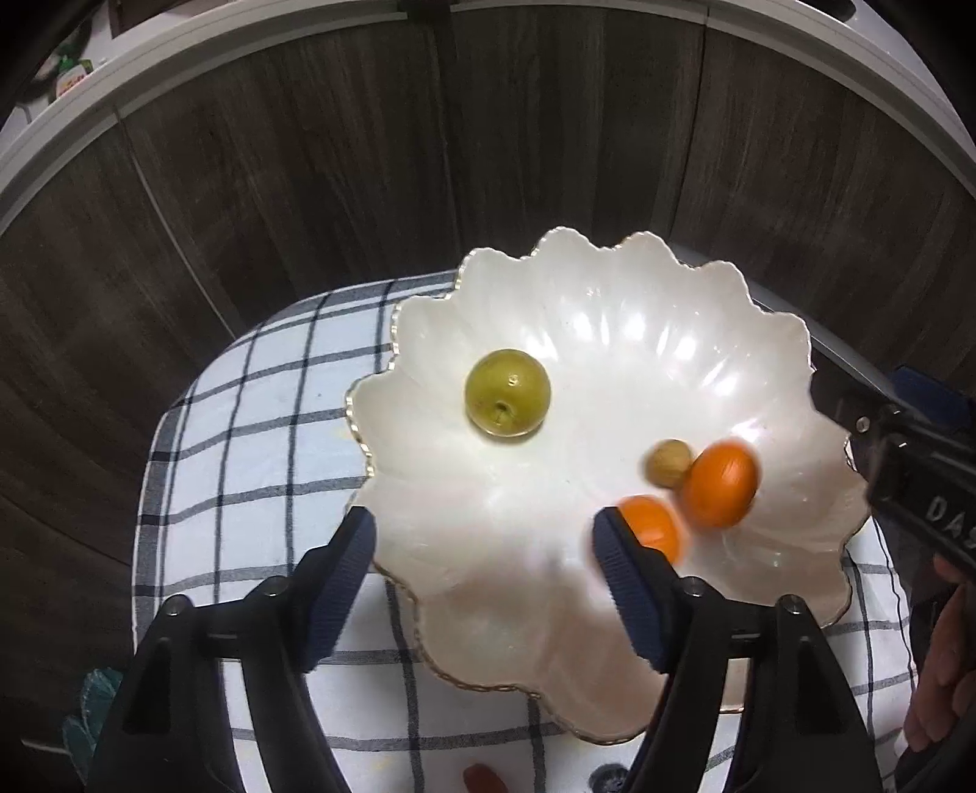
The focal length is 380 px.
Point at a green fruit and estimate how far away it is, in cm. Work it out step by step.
Location: (506, 389)
Opposite edges: (507, 349), (507, 437)
Size in the image = 437 - 349 = 88 px
Real size ≈ 4.7 cm
Depth = focal length * real size / size in the image = 380 * 4.7 / 88 = 20.3 cm
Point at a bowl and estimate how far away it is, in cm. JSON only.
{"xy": [652, 348], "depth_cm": 24.2}
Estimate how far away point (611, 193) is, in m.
0.421
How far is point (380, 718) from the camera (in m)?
0.141
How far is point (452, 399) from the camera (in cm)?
21.8
